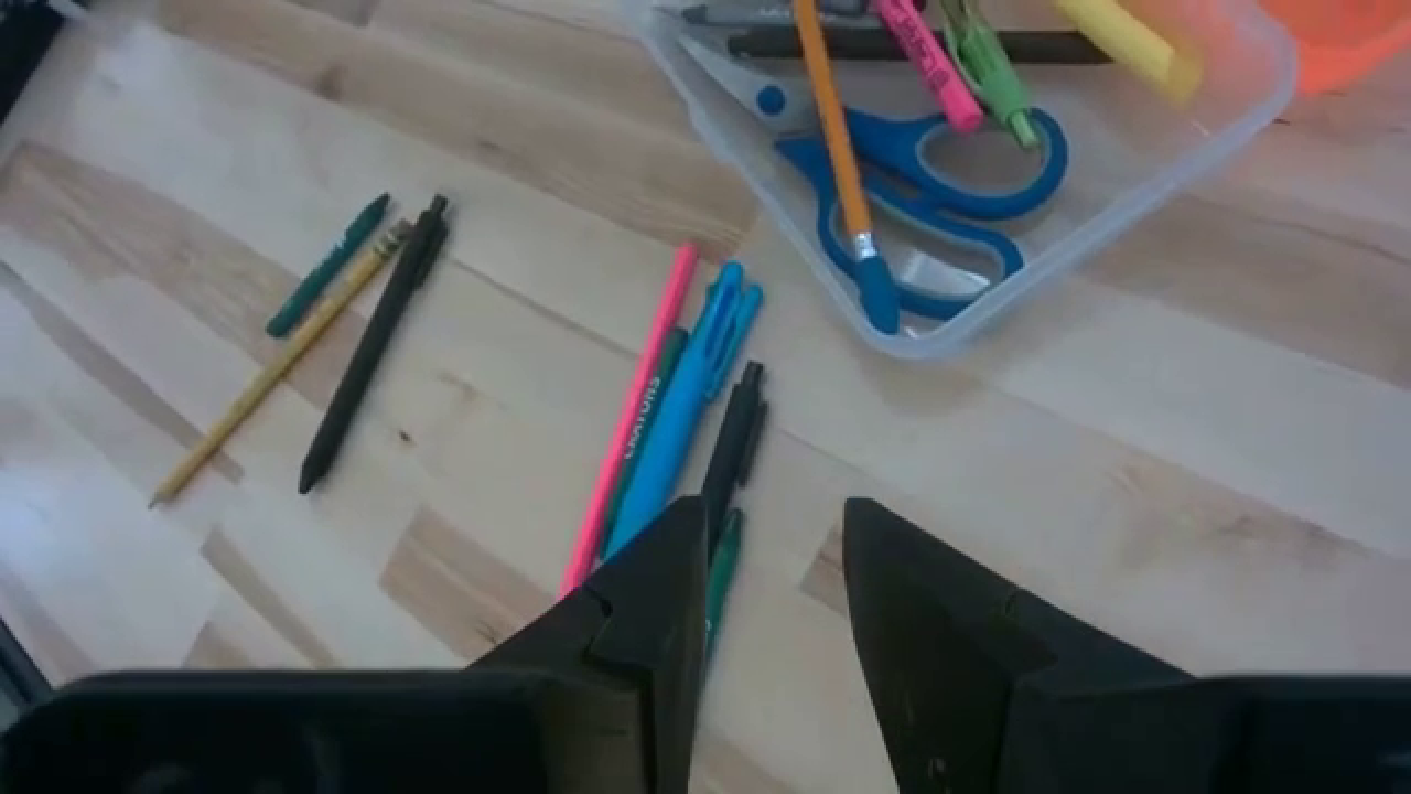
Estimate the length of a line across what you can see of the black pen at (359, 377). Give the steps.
Physical size ≈ 14.2 cm
Edge pixels: (305, 492), (444, 202)
Size in the image = √((444 - 305)² + (492 - 202)²) = 322 px
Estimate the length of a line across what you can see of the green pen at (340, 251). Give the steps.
Physical size ≈ 8.8 cm
Edge pixels: (271, 336), (387, 195)
Size in the image = √((387 - 271)² + (336 - 195)²) = 183 px
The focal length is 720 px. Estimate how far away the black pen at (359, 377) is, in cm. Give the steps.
Depth = focal length × physical size / size in the image = 720 × 14.2 / 322 = 31.8 cm
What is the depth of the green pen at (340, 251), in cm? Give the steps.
Depth = focal length × physical size / size in the image = 720 × 8.8 / 183 = 34.6 cm
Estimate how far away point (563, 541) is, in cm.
26.7
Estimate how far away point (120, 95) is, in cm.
44.8
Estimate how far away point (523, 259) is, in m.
0.304
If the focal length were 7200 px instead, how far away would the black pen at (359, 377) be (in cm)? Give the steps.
Depth = focal length × physical size / size in the image = 7200 × 14.2 / 322 = 317.5 cm
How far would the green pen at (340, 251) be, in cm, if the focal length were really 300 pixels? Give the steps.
Depth = focal length × physical size / size in the image = 300 × 8.8 / 183 = 14.4 cm
